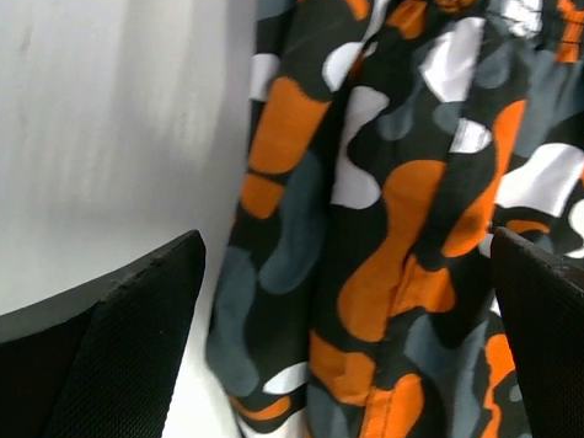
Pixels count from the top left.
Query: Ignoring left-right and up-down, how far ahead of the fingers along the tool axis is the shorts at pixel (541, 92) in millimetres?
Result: approx. 42 millimeters
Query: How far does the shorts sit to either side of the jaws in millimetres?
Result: right by 66 millimeters
